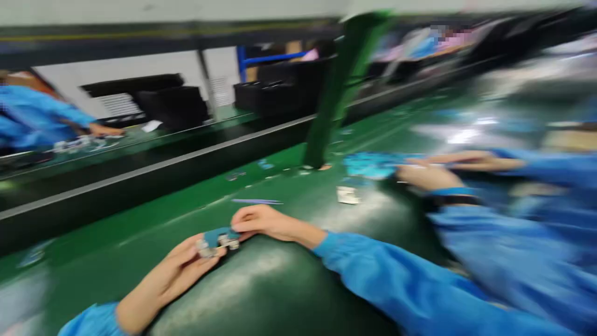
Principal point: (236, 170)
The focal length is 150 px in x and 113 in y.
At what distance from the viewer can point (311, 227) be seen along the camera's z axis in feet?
0.908

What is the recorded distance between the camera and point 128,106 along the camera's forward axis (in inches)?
61.38

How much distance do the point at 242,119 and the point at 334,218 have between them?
97.4cm

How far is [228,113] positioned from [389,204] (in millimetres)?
1140

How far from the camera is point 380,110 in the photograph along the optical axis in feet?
4.486

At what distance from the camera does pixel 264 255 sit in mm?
296

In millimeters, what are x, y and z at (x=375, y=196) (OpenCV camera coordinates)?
(354, 87, 378)

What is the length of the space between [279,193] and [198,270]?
28.7 cm

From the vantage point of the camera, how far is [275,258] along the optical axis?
291 millimetres

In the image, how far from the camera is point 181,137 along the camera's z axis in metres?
0.880

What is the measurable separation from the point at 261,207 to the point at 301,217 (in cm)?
13.0

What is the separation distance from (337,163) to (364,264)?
1.236 feet

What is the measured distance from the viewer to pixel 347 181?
42.4 cm

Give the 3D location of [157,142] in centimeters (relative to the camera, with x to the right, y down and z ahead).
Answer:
(-46.9, -21.9, 87.7)

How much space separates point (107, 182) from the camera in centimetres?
59.8

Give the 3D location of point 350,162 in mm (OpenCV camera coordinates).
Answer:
(381, -37, 494)

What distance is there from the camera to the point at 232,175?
1.604ft
